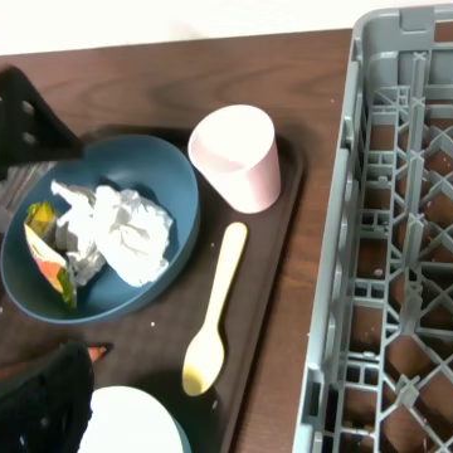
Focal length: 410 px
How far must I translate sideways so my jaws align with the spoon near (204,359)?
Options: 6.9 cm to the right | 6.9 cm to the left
6.9 cm to the left
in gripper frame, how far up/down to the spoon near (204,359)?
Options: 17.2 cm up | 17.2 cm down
17.2 cm down
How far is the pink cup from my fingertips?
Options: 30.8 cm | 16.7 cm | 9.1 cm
30.8 cm
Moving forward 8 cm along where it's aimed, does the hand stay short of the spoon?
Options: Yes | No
Yes
